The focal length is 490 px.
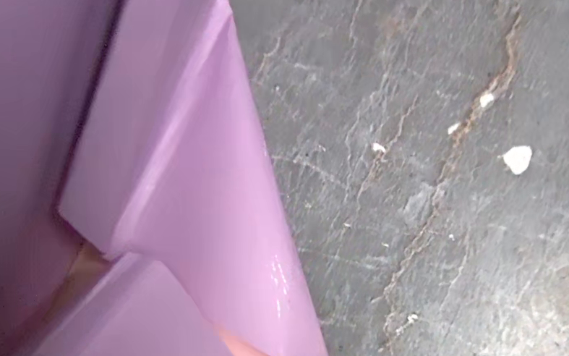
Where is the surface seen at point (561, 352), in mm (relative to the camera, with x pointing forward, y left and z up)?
(116, -71, -42)

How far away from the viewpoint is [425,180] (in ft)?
0.414

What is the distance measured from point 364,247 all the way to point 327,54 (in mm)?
49

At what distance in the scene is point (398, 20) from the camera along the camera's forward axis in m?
0.135

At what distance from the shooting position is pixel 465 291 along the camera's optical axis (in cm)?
12.0

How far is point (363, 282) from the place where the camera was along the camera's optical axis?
0.399 feet

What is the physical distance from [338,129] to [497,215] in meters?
0.047

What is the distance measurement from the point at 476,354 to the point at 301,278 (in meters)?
0.048

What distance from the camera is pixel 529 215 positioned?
4.85 inches

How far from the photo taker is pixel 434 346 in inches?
4.63

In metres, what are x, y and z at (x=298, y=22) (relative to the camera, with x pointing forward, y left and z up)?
(0.136, -0.004, 0.038)

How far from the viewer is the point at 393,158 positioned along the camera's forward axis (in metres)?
0.128

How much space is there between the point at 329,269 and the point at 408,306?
22mm

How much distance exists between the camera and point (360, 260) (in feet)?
0.402

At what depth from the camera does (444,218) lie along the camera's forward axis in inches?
4.88

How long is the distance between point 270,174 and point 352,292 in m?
0.035

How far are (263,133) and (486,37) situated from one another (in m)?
0.065

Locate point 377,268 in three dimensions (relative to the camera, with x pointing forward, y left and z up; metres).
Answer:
(0.122, -0.024, -0.022)
